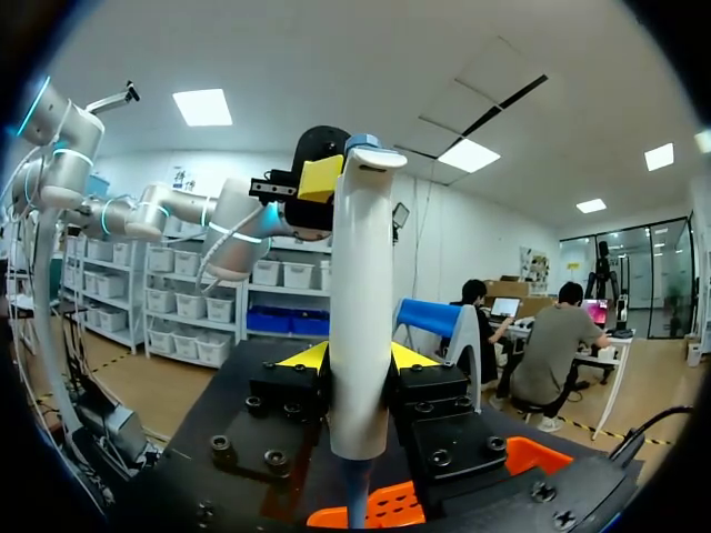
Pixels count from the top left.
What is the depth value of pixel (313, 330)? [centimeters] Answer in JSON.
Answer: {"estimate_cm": 210.2}
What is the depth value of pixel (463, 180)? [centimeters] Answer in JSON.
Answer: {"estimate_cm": 313.5}
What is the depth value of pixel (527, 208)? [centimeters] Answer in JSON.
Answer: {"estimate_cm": 368.5}
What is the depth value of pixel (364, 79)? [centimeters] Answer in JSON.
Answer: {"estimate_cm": 148.3}
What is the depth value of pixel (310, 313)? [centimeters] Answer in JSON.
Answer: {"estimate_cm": 247.5}
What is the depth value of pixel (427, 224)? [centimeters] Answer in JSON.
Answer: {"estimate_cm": 319.4}
